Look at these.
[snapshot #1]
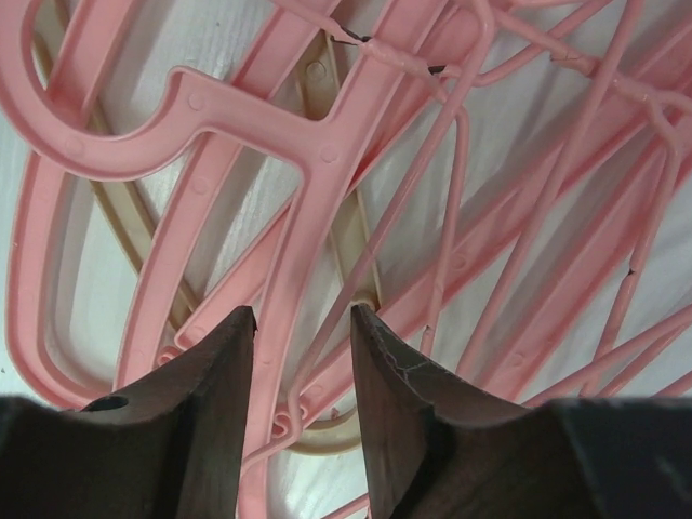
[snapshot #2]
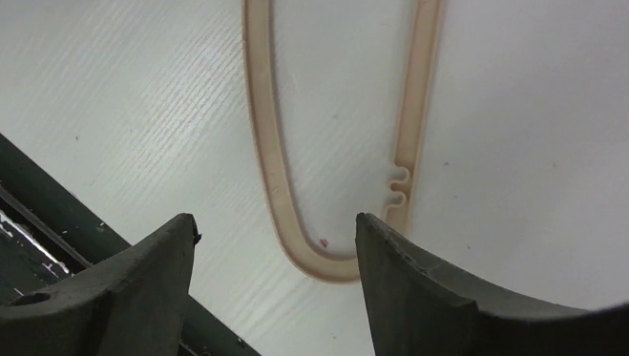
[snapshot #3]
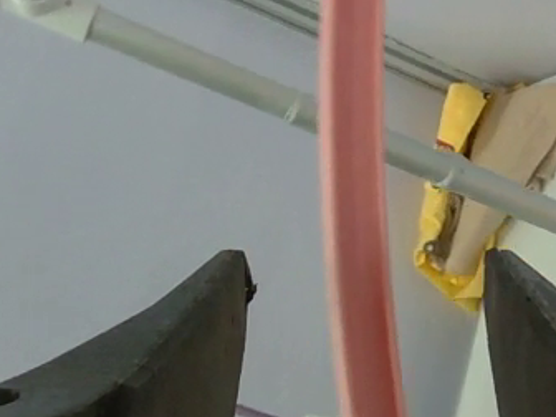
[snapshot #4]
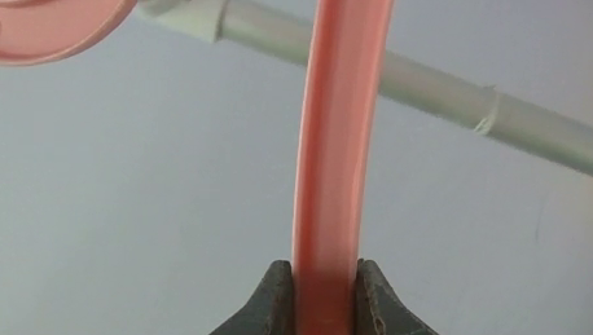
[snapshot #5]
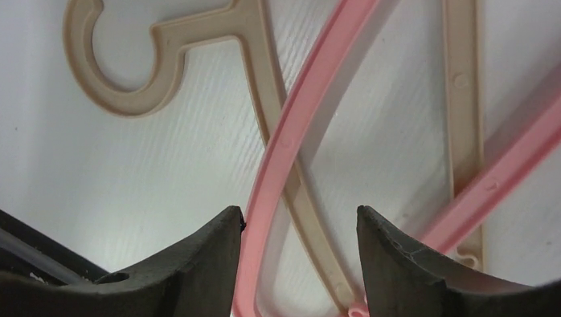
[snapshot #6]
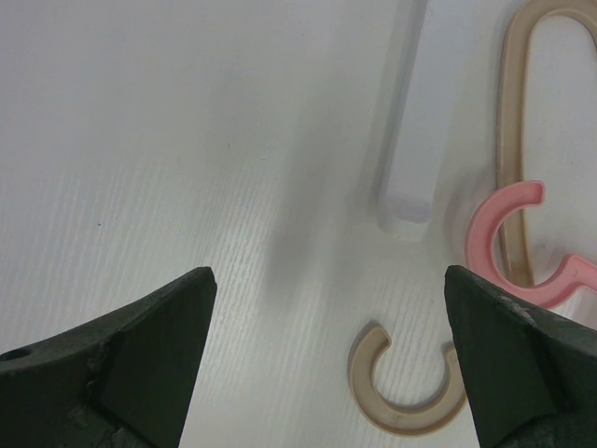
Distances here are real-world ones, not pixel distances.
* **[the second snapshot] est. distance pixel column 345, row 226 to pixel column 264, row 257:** 5 centimetres
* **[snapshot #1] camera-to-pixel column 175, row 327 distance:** 20 centimetres
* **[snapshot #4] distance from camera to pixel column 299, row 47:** 25 centimetres
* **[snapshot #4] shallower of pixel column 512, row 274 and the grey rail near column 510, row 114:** the grey rail near column 510, row 114
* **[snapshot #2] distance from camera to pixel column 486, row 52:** 24 centimetres
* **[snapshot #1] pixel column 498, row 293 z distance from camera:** 19 centimetres
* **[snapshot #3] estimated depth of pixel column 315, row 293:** 86 centimetres
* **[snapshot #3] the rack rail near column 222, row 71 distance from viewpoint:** 44 centimetres
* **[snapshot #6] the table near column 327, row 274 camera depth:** 25 centimetres
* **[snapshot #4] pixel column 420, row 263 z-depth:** 67 centimetres
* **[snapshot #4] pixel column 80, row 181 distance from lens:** 67 centimetres
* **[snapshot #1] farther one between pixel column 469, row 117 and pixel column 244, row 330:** pixel column 469, row 117
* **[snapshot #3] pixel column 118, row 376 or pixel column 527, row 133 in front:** pixel column 118, row 376
